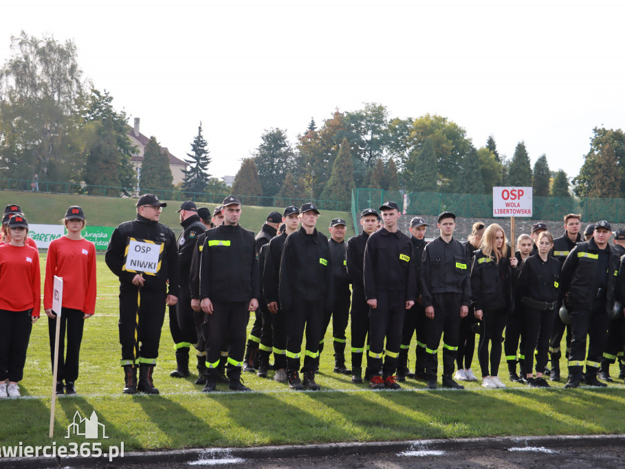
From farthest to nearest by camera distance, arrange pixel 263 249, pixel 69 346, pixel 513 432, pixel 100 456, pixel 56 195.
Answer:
pixel 56 195, pixel 263 249, pixel 69 346, pixel 513 432, pixel 100 456

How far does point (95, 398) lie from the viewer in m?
6.60

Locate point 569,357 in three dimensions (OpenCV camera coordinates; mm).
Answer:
(3483, 1662, 8309)

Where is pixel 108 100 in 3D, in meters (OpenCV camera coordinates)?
(-24.42, -16.08, 74.61)

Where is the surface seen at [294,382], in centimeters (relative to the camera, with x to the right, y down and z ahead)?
(-22, 180, 755)

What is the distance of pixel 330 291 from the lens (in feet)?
25.3

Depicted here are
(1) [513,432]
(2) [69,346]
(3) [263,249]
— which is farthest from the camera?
(3) [263,249]

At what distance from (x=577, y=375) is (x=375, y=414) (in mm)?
3346

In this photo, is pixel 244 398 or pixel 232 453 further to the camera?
pixel 244 398

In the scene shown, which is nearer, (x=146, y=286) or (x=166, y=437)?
(x=166, y=437)

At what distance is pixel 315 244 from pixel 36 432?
370cm

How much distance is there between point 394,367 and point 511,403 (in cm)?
148

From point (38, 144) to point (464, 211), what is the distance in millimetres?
40148

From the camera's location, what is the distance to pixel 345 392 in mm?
7298

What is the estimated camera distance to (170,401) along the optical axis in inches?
257

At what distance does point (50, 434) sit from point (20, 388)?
230 centimetres

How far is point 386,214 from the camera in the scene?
25.4 feet

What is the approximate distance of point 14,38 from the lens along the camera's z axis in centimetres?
5600

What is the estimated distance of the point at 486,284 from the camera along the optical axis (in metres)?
7.97

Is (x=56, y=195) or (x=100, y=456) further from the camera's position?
(x=56, y=195)

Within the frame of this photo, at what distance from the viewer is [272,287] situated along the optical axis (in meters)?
7.96

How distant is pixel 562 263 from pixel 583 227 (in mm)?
35064

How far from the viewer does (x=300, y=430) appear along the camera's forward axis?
18.6ft
